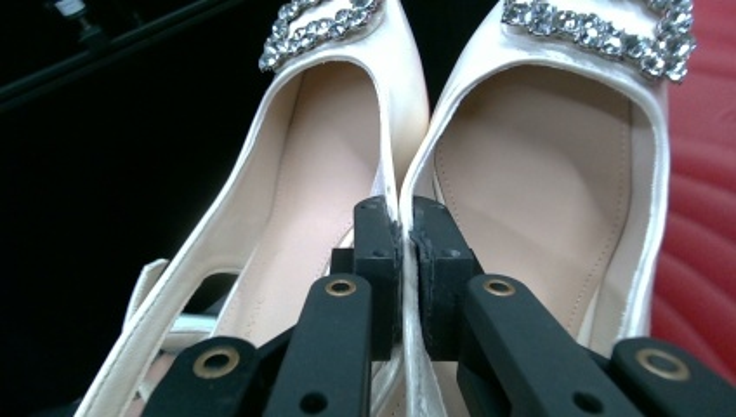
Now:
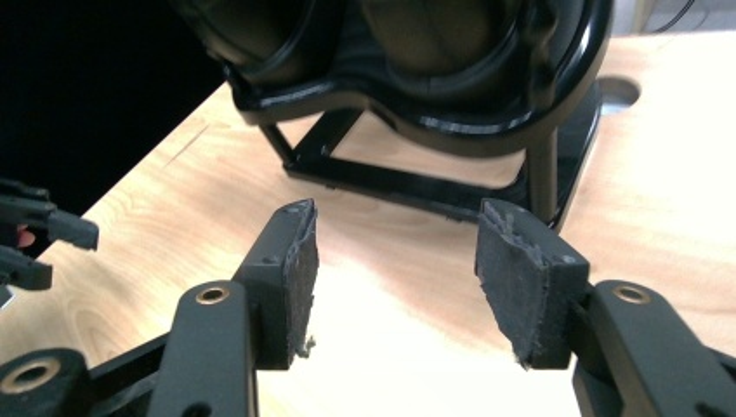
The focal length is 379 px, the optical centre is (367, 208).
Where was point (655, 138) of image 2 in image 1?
out of view
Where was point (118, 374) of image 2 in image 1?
on the gripper
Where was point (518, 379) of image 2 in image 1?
out of view
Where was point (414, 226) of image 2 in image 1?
out of view
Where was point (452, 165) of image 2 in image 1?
out of view
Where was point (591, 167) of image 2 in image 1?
out of view
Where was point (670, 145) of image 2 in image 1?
out of view
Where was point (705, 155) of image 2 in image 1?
out of view
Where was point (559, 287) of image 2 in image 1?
on the gripper
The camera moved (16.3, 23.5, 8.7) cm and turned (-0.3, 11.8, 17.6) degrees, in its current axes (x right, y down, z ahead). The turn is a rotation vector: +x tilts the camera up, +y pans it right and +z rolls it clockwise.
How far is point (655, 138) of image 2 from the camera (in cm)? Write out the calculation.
Same point in image 1: out of view, so can't triangulate
Estimated depth ≈ 27.0 cm
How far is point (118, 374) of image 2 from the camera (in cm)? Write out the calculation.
Same point in image 1: it moves with the camera, so can't triangulate
Estimated depth ≈ 6.3 cm
